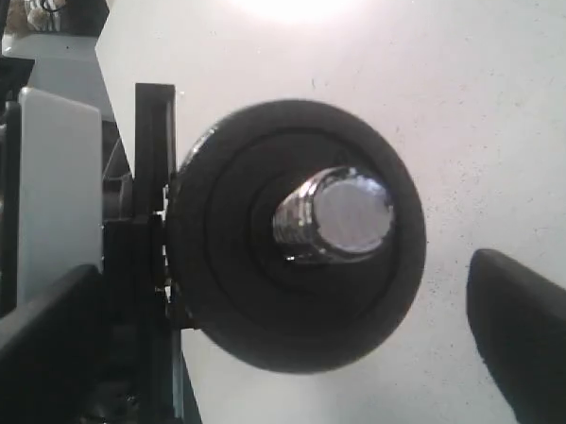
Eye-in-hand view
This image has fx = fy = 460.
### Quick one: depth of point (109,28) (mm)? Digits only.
882

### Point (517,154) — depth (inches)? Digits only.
10.7

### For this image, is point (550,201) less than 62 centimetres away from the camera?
yes

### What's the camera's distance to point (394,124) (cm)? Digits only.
33.9

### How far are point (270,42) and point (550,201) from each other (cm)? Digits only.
31.8

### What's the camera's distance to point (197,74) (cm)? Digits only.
58.5

